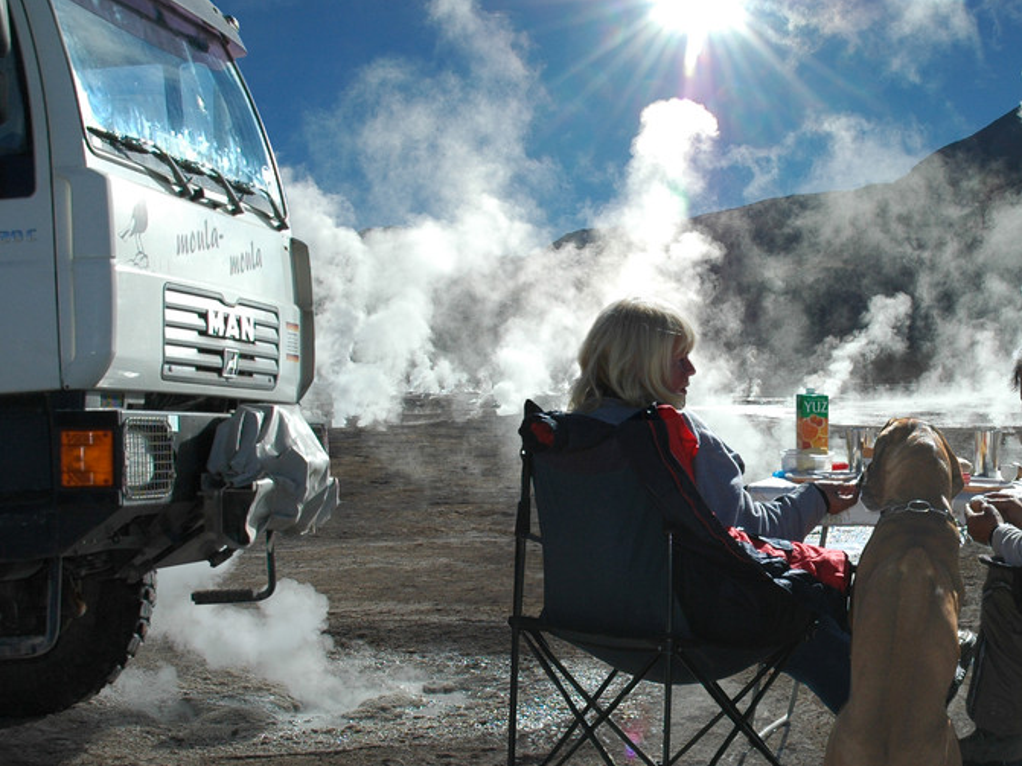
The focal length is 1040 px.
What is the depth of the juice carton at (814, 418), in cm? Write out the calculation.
Endpoints: (811, 389), (811, 452)
Real size ≈ 30.6 cm
Size in the image = 452 − 389 = 63 px
Distance = focal length × real size / size in the image = 1040 × 30.6 / 63 = 505.1 cm
